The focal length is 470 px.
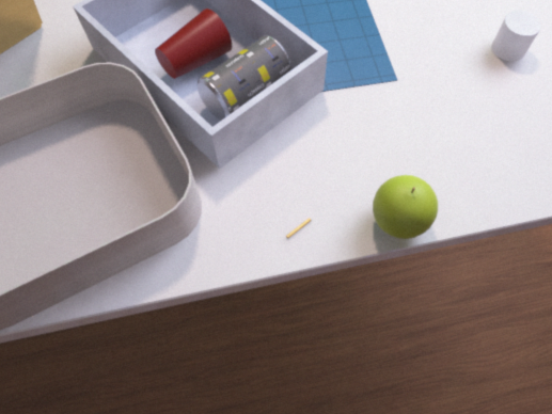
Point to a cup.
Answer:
(194,44)

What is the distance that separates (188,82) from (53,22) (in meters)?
0.256

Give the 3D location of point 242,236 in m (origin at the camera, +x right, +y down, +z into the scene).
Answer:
(-0.041, 0.037, 0.591)

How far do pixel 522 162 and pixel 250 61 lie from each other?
0.398 metres

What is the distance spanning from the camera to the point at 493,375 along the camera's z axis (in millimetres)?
1067

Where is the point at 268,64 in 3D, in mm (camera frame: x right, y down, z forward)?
(-9, -191, 638)

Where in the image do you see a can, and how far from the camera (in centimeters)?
(243, 77), 62.5 centimeters

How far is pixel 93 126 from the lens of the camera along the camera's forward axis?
2.198 feet

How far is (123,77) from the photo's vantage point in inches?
25.36

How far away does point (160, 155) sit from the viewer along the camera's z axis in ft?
2.119

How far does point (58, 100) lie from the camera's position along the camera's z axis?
645mm

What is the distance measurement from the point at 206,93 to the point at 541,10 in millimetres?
582

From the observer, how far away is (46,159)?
0.646 m

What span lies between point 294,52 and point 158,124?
218 millimetres

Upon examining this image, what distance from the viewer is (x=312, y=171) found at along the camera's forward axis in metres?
0.633

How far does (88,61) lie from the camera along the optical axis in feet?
2.396

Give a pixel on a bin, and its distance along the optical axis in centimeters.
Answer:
(34, 197), 61.9 centimeters
